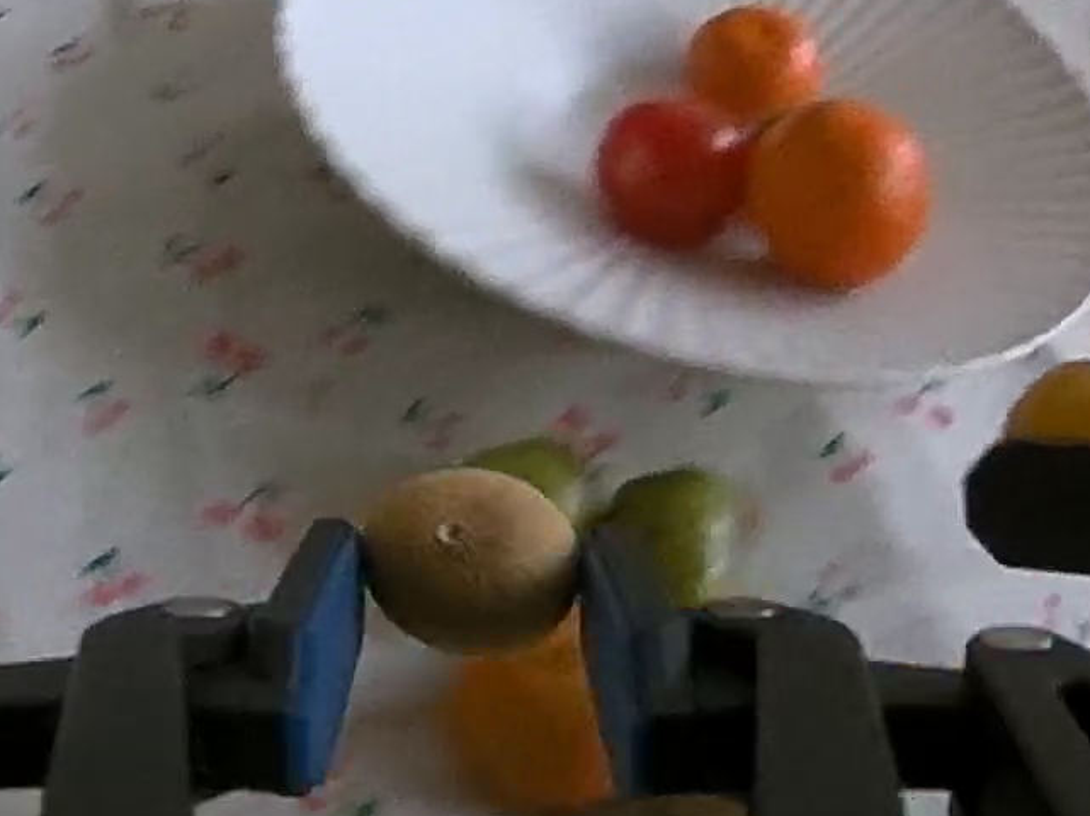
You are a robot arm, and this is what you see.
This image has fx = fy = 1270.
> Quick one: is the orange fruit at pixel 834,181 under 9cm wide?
yes
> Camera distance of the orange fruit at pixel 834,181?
The depth is 271mm.
